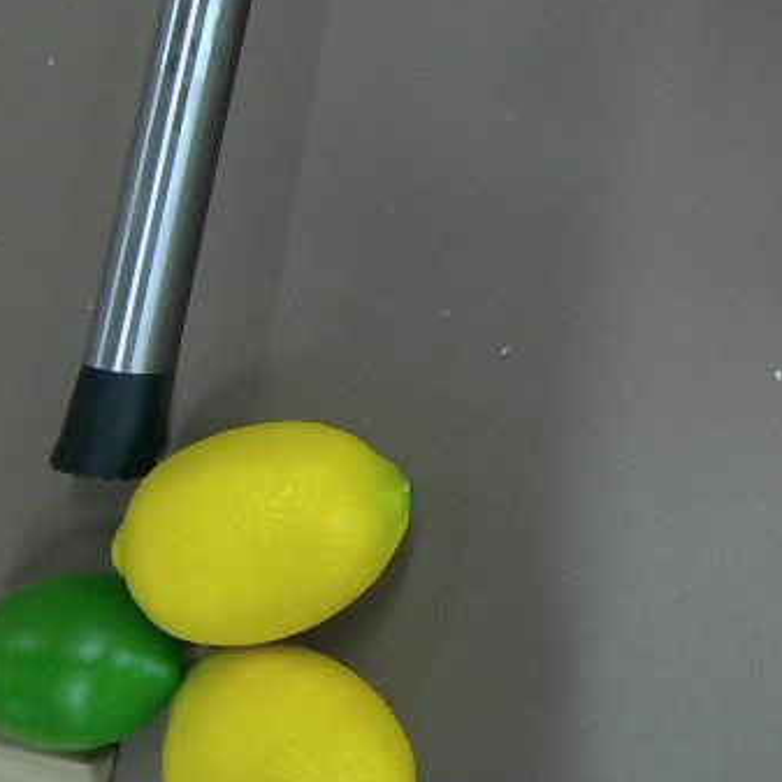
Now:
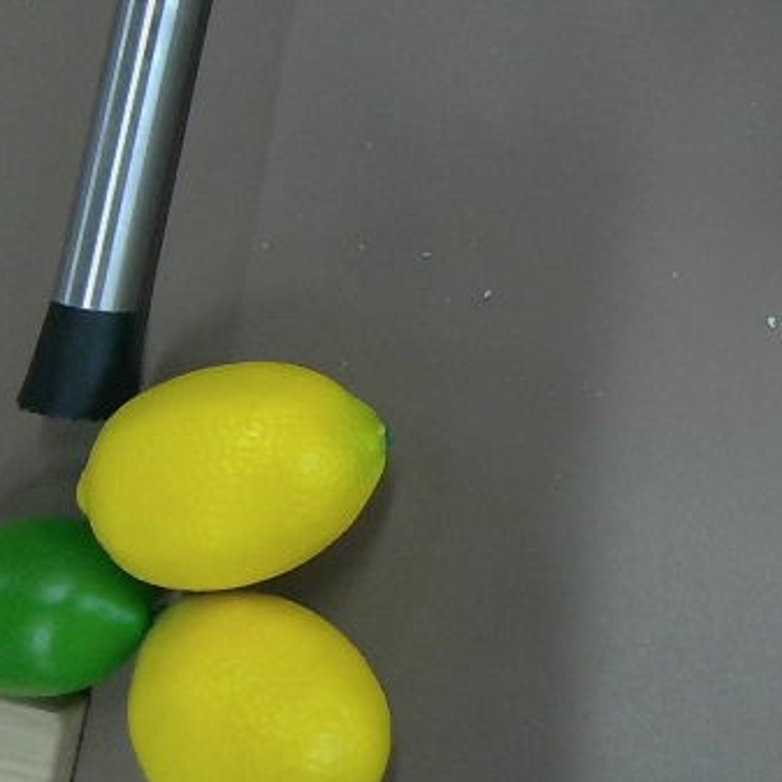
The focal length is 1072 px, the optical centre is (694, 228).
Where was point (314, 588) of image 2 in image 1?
[341, 638]
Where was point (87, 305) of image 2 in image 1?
[117, 368]
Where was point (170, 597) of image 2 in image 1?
[202, 651]
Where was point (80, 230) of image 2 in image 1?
[111, 295]
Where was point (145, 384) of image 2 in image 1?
[173, 440]
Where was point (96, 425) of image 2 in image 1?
[128, 484]
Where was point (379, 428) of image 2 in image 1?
[404, 485]
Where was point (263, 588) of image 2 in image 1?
[293, 641]
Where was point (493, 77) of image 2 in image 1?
[509, 142]
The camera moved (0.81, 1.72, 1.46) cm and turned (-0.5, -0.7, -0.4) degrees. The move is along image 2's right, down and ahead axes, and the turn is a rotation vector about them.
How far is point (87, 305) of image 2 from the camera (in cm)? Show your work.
Same point in image 1: (117, 368)
Lens distortion: small
Without the rotation = (117, 368) rotated by (0.5, 0.7, 0.4) degrees = (133, 354)
Parallax in y = 354 - 305 = 49 px
Pixels from centre = 354 - 228 = 126 px
Depth = (focal length · move down - pixels from centre · move ahead) / parallax = (1072 · 1.72 - 126 · 1.46) / 49 = (1843.84 - 183.96) / 49 = 1659.88 / 49 = 33.9 cm
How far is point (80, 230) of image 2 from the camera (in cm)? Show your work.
Same point in image 1: (111, 295)
Lens distortion: small
Without the rotation = (111, 295) rotated by (0.5, 0.7, 0.4) degrees = (128, 281)
Parallax in y = 281 - 230 = 51 px
Pixels from centre = 281 - 228 = 53 px
Depth = (focal length · move down - pixels from centre · move ahead) / parallax = (1072 · 1.72 - 53 · 1.46) / 51 = (1843.84 - 77.38) / 51 = 1766.46 / 51 = 34.6 cm
